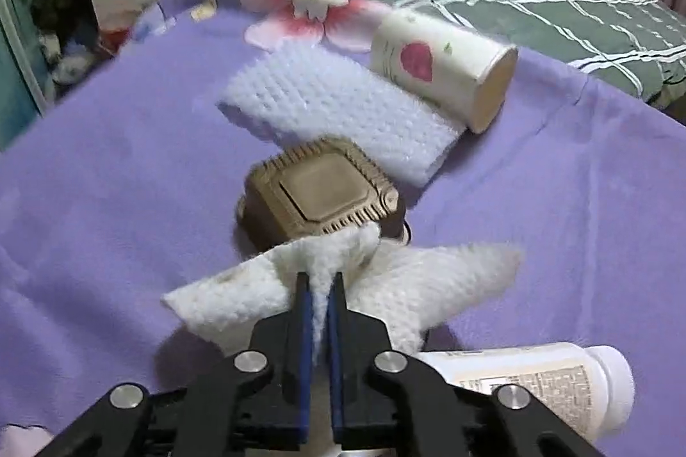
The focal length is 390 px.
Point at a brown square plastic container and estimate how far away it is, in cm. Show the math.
Pixel: (321, 189)
Edges: (241, 199), (394, 186)
Size in pixels = √((394 − 241)² + (199 − 186)²) = 154 px
Physical size ≈ 7.1 cm
Depth = focal length × physical size / size in pixels = 390 × 7.1 / 154 = 18.0 cm
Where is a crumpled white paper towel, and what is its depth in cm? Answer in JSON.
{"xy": [423, 282], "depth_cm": 12.7}
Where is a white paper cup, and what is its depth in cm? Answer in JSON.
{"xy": [442, 64], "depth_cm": 21.2}
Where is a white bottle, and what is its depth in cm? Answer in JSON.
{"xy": [545, 381], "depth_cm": 9.6}
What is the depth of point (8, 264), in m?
0.17
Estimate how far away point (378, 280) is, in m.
0.13
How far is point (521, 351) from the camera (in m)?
0.11
